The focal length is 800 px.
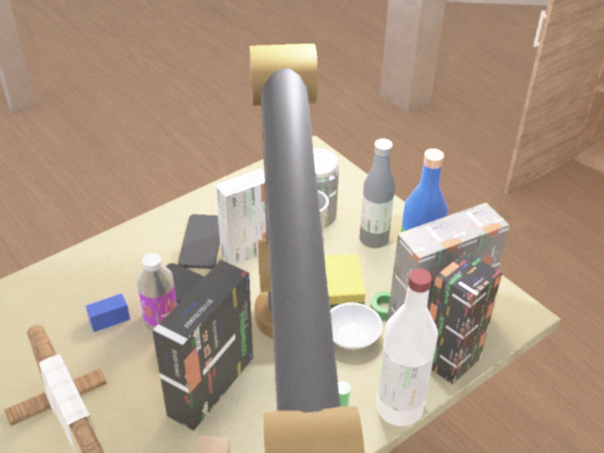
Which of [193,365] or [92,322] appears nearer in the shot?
[193,365]

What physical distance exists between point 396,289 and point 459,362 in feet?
0.52

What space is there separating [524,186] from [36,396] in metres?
1.91

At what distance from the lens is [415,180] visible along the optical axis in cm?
275.5

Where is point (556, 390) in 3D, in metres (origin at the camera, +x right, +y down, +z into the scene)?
(0.668, 0.430, 2.113)

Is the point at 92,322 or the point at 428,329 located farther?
the point at 92,322

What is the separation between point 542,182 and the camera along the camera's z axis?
2.76m

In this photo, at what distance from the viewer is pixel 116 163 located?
280.3 centimetres

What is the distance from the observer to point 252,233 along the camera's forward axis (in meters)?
1.51

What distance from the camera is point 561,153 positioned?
2773 millimetres

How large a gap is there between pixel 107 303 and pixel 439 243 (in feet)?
1.92

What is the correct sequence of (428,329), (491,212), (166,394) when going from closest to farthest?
(428,329) < (166,394) < (491,212)

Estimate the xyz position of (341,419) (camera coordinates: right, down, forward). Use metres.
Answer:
(0.039, 0.192, 0.802)

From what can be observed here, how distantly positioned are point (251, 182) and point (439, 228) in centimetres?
35.2

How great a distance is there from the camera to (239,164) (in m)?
2.81

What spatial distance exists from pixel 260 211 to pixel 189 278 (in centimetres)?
18.2

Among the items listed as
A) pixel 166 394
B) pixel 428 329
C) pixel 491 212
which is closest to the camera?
pixel 428 329

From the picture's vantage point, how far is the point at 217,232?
1.59m

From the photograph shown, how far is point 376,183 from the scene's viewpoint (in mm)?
1479

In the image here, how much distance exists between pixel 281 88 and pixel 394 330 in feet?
1.26

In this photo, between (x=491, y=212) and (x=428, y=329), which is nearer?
(x=428, y=329)

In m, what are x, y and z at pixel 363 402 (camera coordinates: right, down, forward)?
(0.101, 0.286, 1.309)

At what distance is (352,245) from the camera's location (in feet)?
5.19
